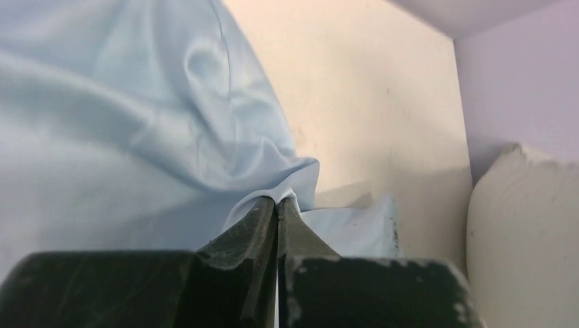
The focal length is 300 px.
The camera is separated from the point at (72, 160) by 160 millimetres.
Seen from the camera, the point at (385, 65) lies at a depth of 406 millimetres.
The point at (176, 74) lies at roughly 200 millimetres from the camera.
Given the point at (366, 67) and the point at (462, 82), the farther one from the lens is the point at (462, 82).
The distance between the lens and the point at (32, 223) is 147 millimetres.
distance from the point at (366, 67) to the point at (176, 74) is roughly 255 millimetres
